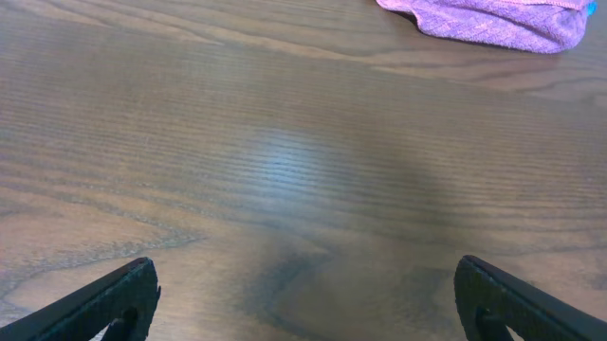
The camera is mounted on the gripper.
What two moves in the plane perpendicular to the gripper's axis would put the TCP in line with the cloth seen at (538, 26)? right 24.7 centimeters, up 7.5 centimeters
Is the gripper going to be short of the cloth even after moving 40 centimeters in the direction it points? no
